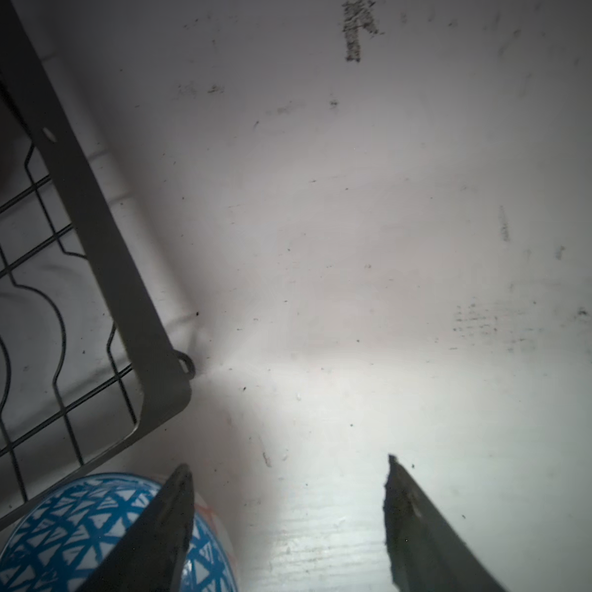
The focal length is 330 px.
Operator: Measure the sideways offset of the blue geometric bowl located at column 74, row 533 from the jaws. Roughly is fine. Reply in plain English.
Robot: Around 0.10 m left.
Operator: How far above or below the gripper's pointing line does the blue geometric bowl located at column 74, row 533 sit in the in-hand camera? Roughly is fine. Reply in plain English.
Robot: Roughly 0.08 m down.
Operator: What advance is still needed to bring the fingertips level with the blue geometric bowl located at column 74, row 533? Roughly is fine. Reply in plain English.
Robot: Around 0.03 m forward.
